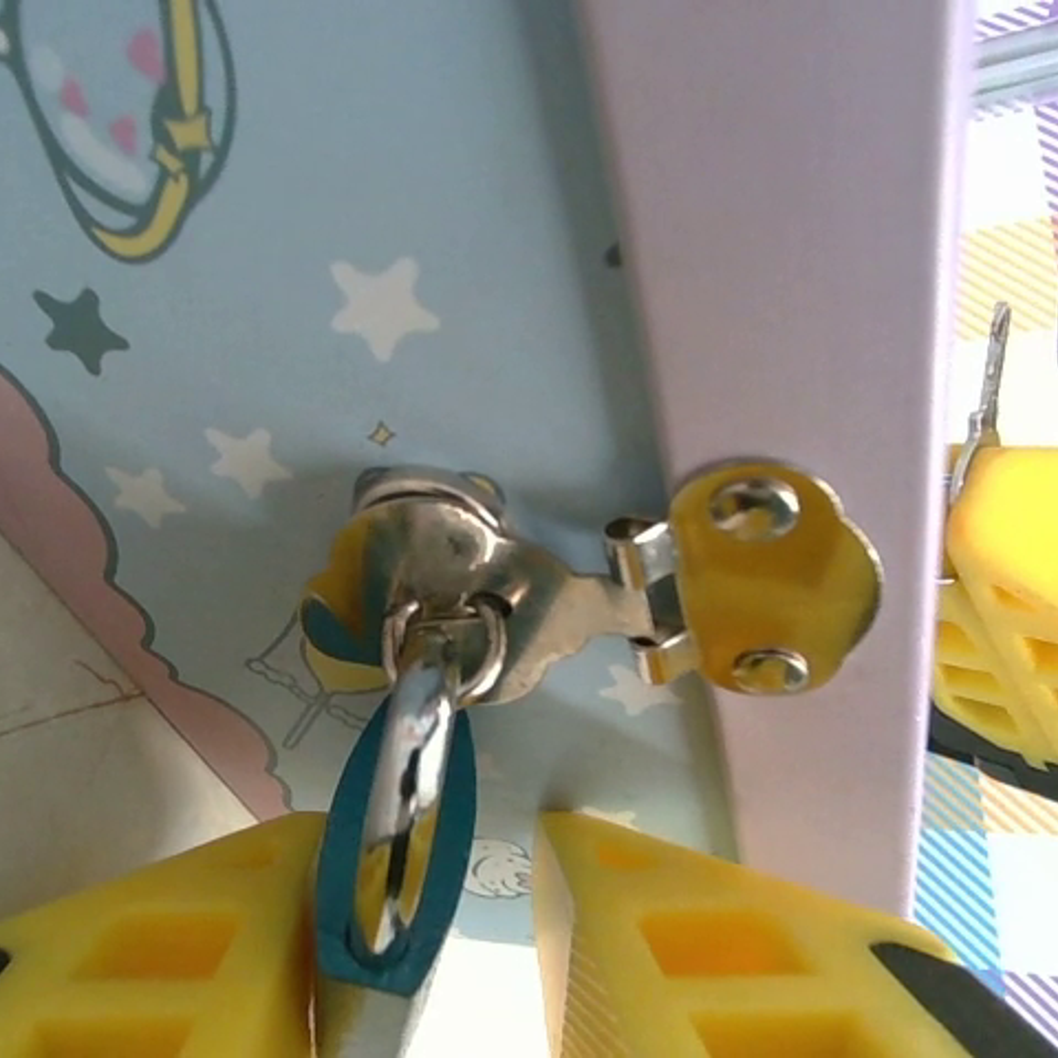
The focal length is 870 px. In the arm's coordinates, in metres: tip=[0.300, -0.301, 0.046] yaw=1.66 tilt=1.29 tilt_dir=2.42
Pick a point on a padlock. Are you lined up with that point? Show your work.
Padlock: at (391, 858)
Where the gripper would land if it went straight down: (435, 859)
Offset right in the image ≈ -0.027 m
Offset up in the image ≈ 0.002 m
Image right, in the arm's axes = (cos(yaw), sin(yaw)) = (cos(1.66), sin(1.66)) = (-0.089, 0.996)
Image up, in the arm's axes = (-sin(yaw), cos(yaw)) = (-0.996, -0.089)
Move = offset right × image right + offset up × image up = -0.027 × (-0.089, 0.996) + 0.002 × (-0.996, -0.089) = (0.000, -0.027) m
New position = tip + move = (0.300, -0.301) + (0.000, -0.027) = (0.300, -0.328) m
Length of the move = √(0.000² + (-0.027)²) = 0.027 m
Lined up (within 0.02 m)? 0.027 ≥ 0.02, so no
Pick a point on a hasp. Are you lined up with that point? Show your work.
Hasp: at (556, 594)
Where the gripper would land if it went straight down: (435, 859)
Offset right in the image ≈ -0.032 m (as if seen from straight overhead; perspective puts the point's pixel right of the landing spot)
Offset up in the image ≈ 0.021 m
Image right, in the arm's axes = (cos(yaw), sin(yaw)) = (cos(1.66), sin(1.66)) = (-0.089, 0.996)
Image up, in the arm's axes = (-sin(yaw), cos(yaw)) = (-0.996, -0.089)
Move = offset right × image right + offset up × image up = -0.032 × (-0.089, 0.996) + 0.021 × (-0.996, -0.089) = (-0.018, -0.034) m
New position = tip + move = (0.300, -0.301) + (-0.018, -0.034) = (0.282, -0.335) m
Length of the move = √((-0.018)² + (-0.034)²) = 0.038 m
Lined up (within 0.02 m)? 0.038 ≥ 0.02, so no
